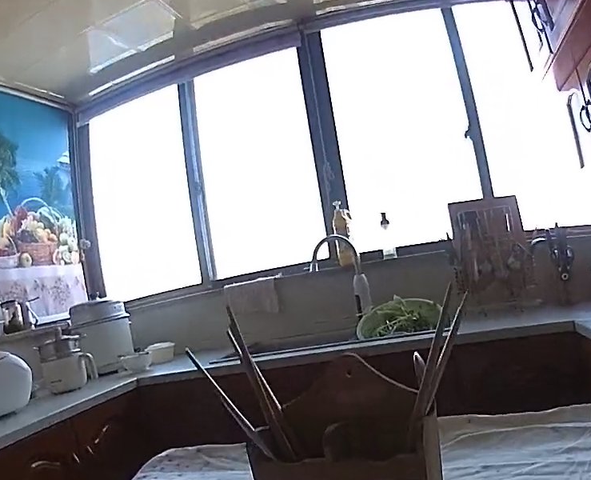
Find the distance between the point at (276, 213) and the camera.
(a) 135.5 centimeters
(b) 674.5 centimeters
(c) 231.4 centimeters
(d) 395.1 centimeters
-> (c) 231.4 centimeters
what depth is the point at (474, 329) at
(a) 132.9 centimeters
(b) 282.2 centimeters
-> (a) 132.9 centimeters
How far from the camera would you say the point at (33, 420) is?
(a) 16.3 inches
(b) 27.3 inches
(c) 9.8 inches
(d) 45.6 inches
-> (d) 45.6 inches
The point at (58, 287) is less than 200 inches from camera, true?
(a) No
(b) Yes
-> (b) Yes
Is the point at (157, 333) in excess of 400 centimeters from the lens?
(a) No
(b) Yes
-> (a) No
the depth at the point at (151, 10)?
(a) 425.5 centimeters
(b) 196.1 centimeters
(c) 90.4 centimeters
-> (b) 196.1 centimeters
